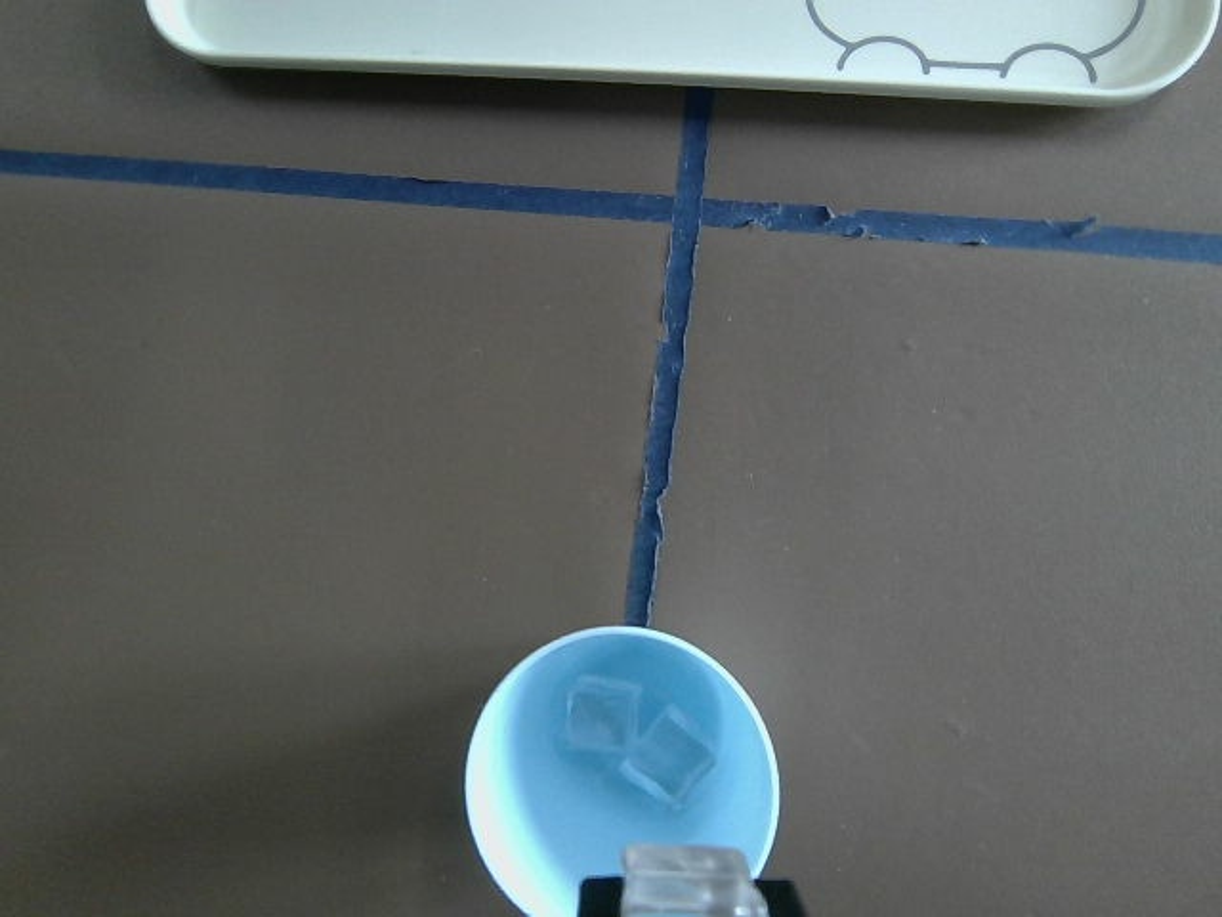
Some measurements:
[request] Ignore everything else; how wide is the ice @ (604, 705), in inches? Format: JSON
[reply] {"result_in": 0.9}
